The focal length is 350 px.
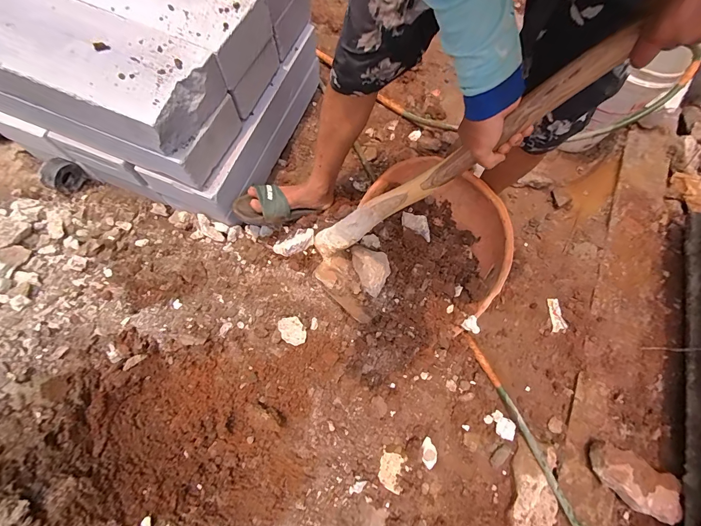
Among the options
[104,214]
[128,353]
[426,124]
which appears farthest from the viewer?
[426,124]

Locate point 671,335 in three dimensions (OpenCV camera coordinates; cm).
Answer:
(97.7, 22.0, 99.1)

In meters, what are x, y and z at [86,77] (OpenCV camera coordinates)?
(-0.471, -0.332, 0.659)

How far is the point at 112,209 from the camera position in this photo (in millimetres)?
968

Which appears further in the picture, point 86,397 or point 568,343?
point 568,343

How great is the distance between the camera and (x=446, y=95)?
51.57 inches

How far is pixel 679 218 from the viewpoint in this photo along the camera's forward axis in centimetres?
113.1

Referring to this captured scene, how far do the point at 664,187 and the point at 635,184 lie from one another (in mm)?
117

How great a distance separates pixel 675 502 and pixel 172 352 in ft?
4.211

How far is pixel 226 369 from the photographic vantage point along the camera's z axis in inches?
33.44

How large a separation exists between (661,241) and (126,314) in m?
1.620

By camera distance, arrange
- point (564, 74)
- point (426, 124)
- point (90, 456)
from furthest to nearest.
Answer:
point (426, 124), point (90, 456), point (564, 74)

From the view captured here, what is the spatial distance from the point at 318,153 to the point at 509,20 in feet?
1.770

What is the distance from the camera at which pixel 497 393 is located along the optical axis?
92.2 centimetres

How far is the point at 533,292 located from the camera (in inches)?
40.64

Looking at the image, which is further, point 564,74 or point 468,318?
point 468,318

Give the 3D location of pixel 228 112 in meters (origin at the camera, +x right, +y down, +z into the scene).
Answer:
(-0.270, -0.335, 0.802)

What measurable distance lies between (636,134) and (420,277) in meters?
1.123

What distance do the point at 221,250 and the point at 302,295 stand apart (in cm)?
25.3

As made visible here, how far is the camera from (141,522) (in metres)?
0.625

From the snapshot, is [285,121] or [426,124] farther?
[426,124]

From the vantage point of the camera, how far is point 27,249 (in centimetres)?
86.0

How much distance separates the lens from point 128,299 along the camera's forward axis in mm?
857
